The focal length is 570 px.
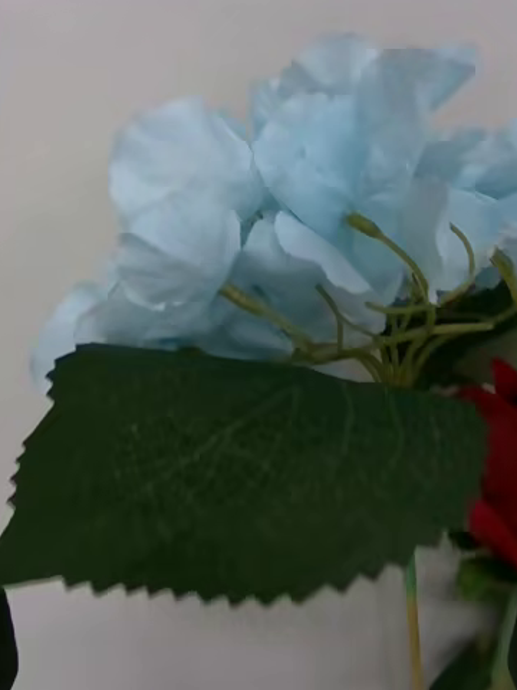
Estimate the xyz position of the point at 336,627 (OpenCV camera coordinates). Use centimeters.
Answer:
(2.9, 10.4, 20.9)

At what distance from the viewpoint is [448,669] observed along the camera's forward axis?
8.38 inches

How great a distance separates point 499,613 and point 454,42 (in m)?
0.230

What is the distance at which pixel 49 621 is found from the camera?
193mm

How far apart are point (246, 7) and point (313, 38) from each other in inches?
1.12

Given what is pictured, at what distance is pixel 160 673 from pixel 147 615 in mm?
20

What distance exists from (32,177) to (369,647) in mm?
211

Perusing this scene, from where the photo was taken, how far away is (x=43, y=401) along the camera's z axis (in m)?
0.195

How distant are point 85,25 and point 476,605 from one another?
26.4cm

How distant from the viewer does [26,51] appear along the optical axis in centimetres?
19.9

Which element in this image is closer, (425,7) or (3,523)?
(3,523)

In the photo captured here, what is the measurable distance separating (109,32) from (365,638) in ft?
0.800

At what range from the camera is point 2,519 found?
0.192m

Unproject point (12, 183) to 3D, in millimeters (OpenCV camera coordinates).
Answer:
(-87, -57, 196)

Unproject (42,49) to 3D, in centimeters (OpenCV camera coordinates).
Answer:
(-7.8, -10.7, 20.0)

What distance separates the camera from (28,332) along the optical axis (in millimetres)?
195

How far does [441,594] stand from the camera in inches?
8.51

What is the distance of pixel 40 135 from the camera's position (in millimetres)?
198

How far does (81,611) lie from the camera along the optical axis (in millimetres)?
195
